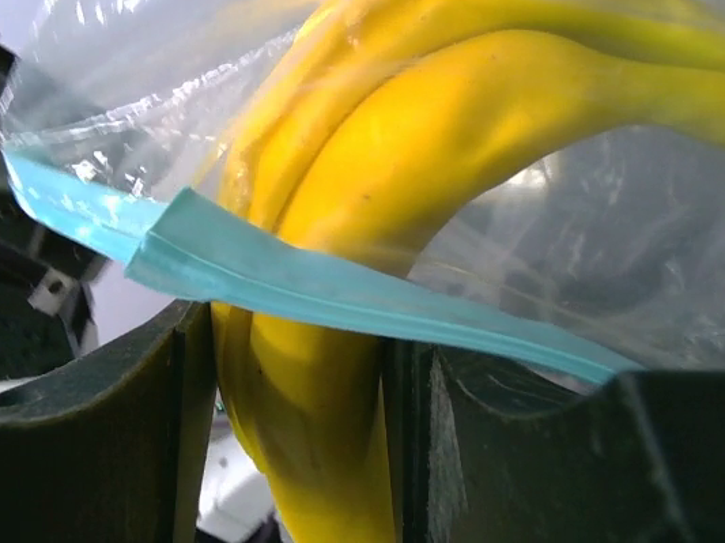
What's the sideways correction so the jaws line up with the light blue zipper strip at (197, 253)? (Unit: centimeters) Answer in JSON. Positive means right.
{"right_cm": -1.5}
